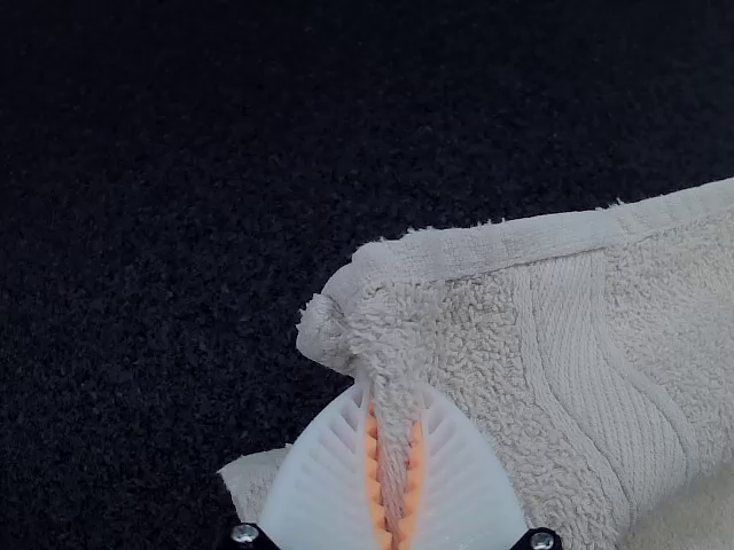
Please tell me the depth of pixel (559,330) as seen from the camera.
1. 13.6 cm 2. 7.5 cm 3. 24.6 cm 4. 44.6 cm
1
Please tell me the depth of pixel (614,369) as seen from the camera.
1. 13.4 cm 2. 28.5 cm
1
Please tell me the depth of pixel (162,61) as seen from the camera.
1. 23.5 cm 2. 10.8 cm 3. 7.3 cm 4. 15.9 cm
1
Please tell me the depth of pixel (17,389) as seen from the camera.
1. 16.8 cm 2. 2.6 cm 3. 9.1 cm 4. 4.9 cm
1
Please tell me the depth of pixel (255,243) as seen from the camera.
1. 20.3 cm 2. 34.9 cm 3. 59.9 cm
1
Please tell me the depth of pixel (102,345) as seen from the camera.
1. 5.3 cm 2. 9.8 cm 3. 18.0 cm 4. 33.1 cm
3
